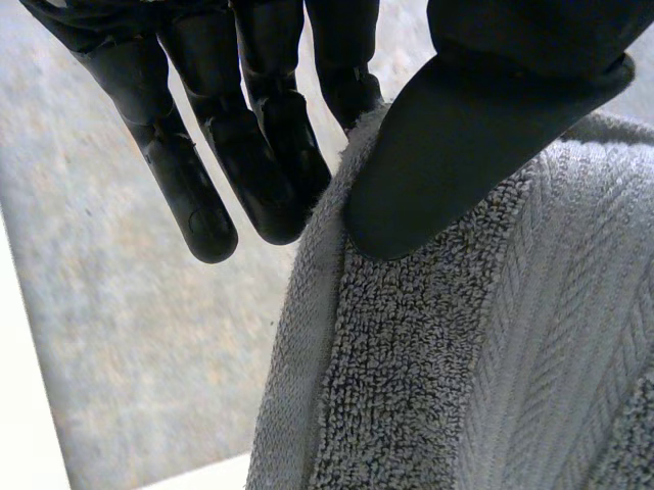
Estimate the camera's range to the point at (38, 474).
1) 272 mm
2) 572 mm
2
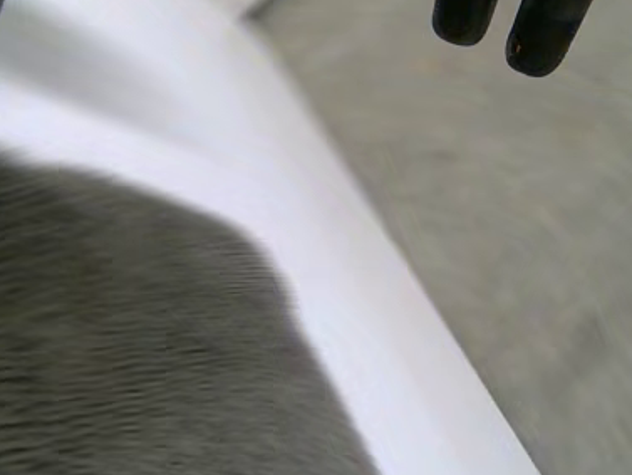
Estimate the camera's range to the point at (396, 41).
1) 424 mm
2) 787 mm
2
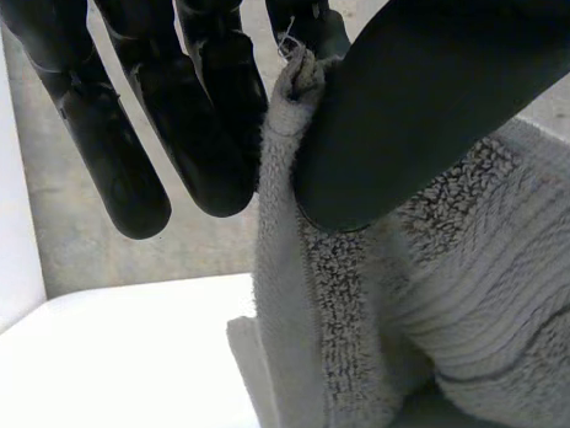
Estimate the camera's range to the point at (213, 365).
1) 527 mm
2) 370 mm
2
